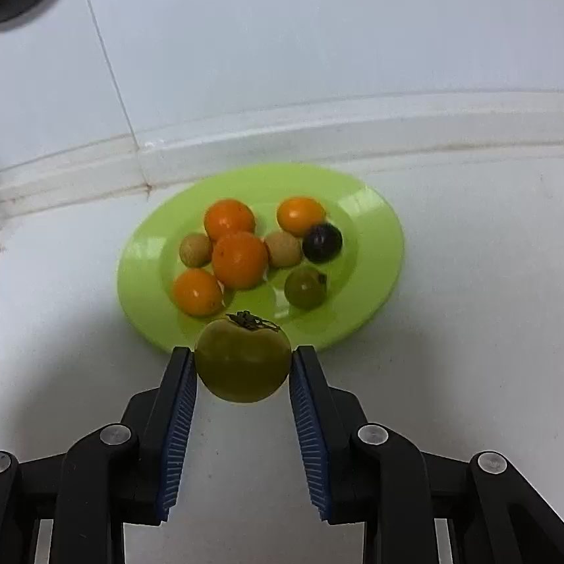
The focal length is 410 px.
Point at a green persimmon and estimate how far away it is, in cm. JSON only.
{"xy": [244, 360], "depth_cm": 11.7}
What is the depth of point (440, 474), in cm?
7.0
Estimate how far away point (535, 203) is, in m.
0.30
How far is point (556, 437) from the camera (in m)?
0.16
